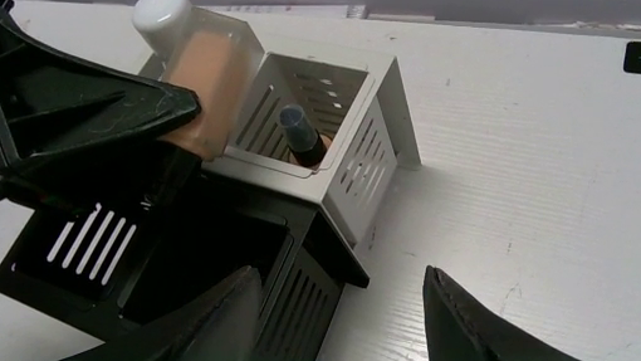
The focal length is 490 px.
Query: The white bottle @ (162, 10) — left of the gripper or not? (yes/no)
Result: Yes
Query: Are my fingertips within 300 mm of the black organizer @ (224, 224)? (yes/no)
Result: Yes
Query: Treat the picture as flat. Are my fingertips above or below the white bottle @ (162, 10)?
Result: In the picture, the fingertips are below the white bottle @ (162, 10).
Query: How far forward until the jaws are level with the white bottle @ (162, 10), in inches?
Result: About 7.5 in, forward only.
